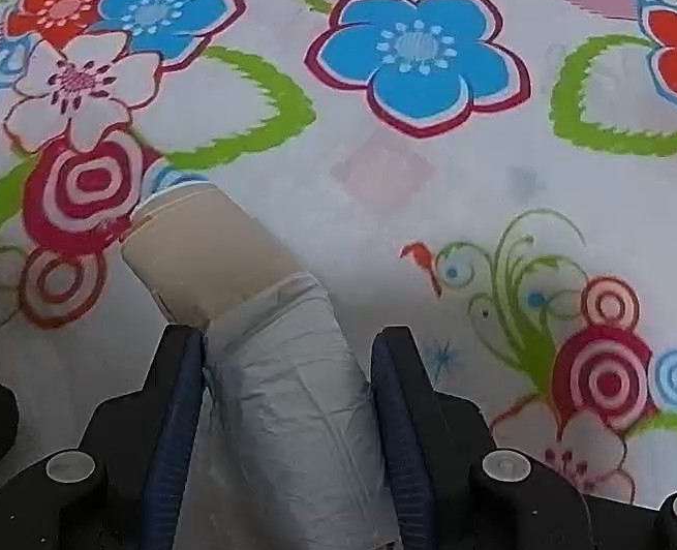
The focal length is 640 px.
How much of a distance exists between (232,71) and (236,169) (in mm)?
48

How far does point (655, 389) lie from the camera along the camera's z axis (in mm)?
150

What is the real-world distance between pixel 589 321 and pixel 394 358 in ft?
0.25

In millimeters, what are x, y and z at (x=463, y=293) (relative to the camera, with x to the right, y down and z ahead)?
(33, 5, 169)

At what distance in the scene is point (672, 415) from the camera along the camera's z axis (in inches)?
5.75

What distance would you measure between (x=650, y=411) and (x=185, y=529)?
0.12m

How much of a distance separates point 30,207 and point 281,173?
8.4cm

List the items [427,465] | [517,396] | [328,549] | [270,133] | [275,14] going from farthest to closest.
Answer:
[275,14] → [270,133] → [517,396] → [328,549] → [427,465]

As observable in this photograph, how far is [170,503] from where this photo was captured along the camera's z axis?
0.275 ft

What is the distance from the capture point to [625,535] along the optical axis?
0.245 ft

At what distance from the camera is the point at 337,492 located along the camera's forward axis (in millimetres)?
109

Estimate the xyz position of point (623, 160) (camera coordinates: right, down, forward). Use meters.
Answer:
(0.093, -0.034, 0.190)

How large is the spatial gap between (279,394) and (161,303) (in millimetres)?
32

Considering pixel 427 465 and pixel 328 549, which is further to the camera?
pixel 328 549

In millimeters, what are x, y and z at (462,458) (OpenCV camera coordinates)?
(17, 26, 85)

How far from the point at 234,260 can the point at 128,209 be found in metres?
0.08

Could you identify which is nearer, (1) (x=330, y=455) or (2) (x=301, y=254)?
(1) (x=330, y=455)

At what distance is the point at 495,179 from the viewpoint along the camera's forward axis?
189 mm

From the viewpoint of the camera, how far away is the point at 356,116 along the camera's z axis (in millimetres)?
205

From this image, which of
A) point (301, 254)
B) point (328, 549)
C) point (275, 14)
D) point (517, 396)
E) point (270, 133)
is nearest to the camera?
point (328, 549)

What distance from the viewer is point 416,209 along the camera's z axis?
184mm

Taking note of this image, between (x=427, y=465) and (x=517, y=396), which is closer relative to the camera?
(x=427, y=465)

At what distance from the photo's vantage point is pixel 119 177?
0.20m
